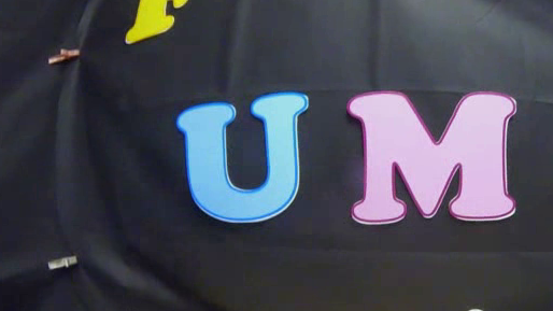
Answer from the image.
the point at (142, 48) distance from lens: 97.7 cm.
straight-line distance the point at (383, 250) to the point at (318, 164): 25.3 cm.
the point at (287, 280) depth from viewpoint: 77.7 cm.
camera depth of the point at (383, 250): 69.5 cm.
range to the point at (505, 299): 58.8 cm.
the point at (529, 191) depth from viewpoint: 58.3 cm.
